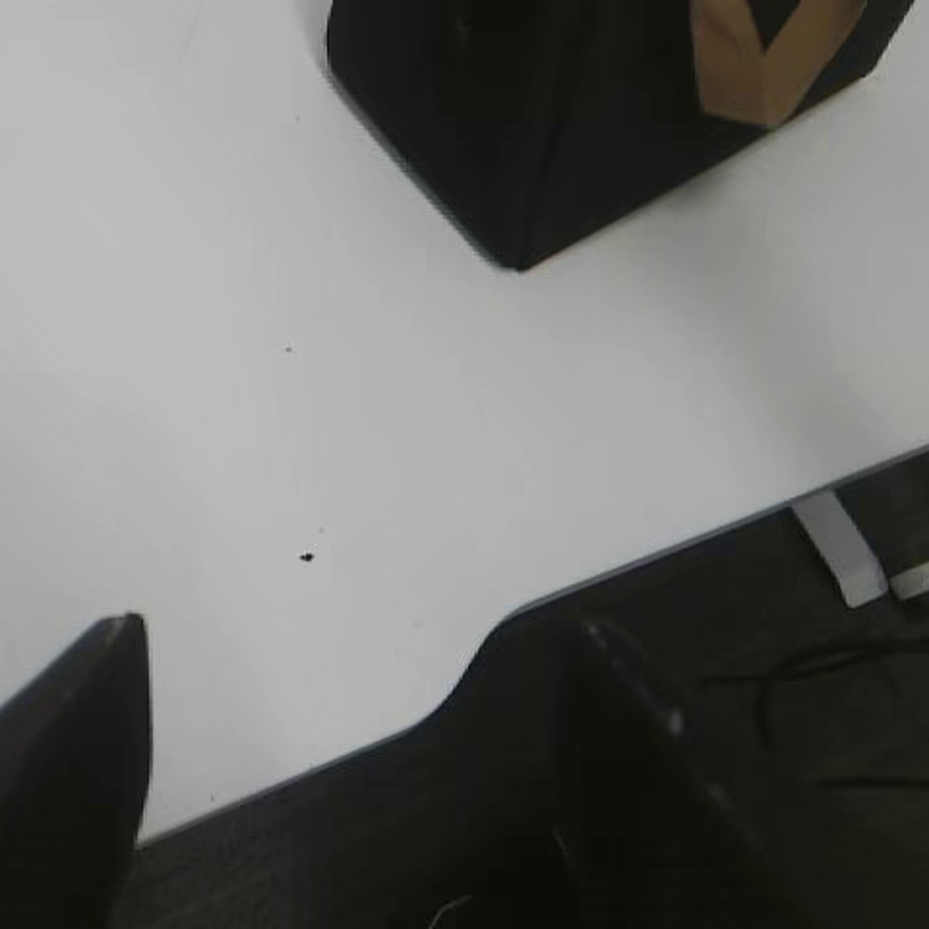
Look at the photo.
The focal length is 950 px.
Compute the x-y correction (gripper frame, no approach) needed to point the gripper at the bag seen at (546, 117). right by 0.076 metres, then up by 0.054 metres
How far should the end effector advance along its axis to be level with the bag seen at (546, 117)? approximately 0.279 metres
